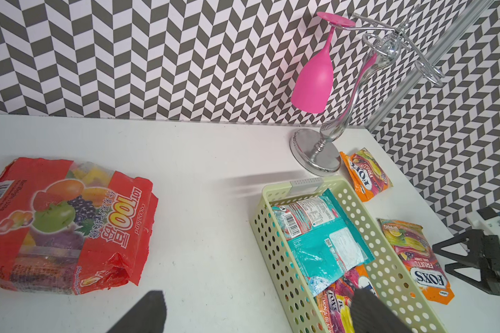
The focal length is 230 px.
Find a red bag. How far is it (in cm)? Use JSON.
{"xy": [56, 232], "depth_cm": 25.8}
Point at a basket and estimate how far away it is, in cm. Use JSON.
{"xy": [398, 290], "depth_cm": 40.3}
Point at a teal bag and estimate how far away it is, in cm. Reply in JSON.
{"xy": [330, 249], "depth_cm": 38.1}
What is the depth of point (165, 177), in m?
0.427
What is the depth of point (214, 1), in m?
0.384
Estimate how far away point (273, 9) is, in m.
0.432
